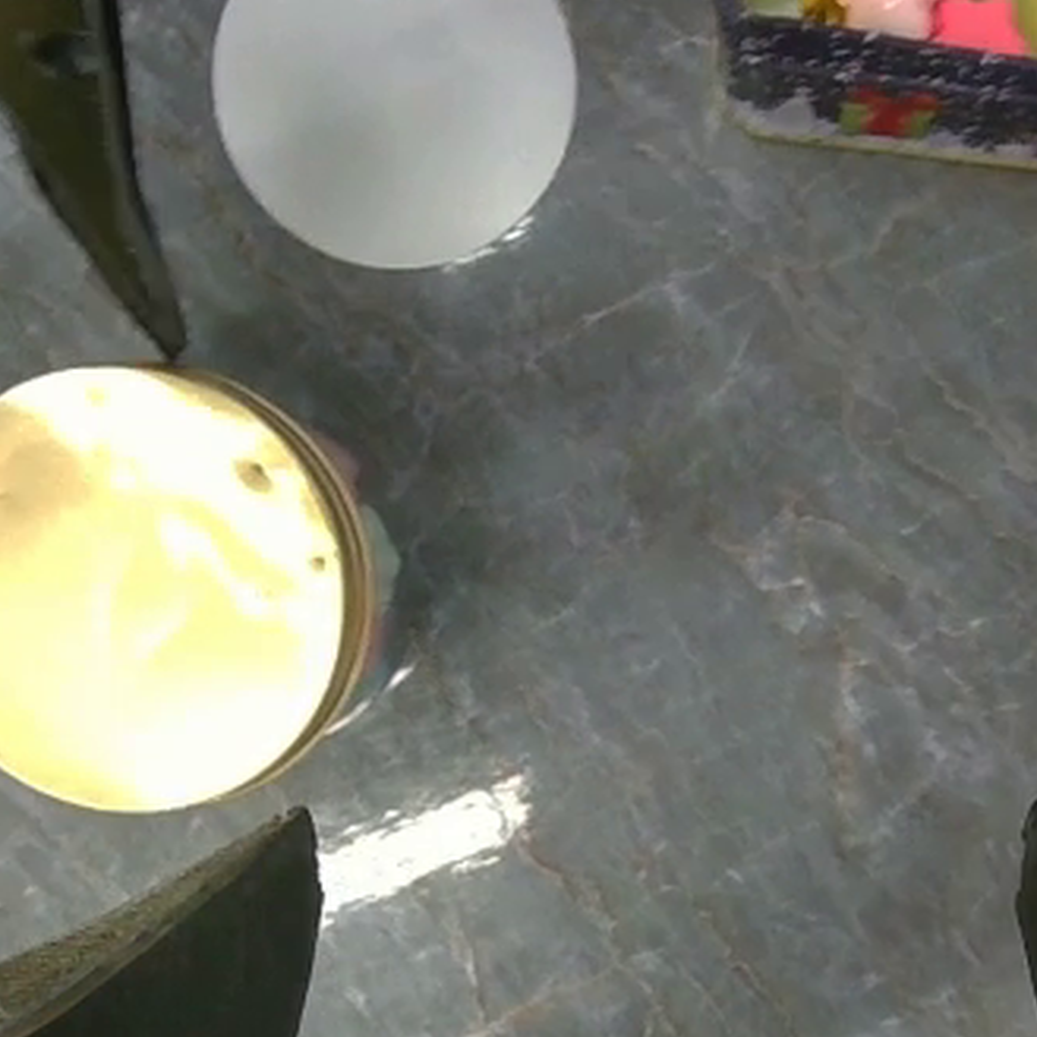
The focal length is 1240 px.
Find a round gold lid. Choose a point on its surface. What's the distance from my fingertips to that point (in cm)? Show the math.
Where the fingertips would meet: pixel (668, 859), depth ≈ 14.9 cm
Round gold lid: pixel (127, 581), depth ≈ 21.9 cm
Ahead = object depth - fingertip depth = 21.9 - 14.9 = 7.0 cm
Right of the fingertips ≈ -9.7 cm
Down from the fingertips ≈ -3.9 cm
Distance = sqrt(ahead^2 + right^2 + down^2) = sqrt(7.0^2 + (-9.7)^2 + (-3.9)^2) = 12.6 cm
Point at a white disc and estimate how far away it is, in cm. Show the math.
Location: (392, 61)
Edges: (215, 97), (575, 97)
Span in pixels = 575 - 215 = 360 px
Real span ≈ 8.1 cm
Depth = focal length * real span / span in pixels = 1240 * 8.1 / 360 = 27.9 cm
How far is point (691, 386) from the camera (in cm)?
28.7
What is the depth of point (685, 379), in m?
0.286
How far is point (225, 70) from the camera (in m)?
0.275
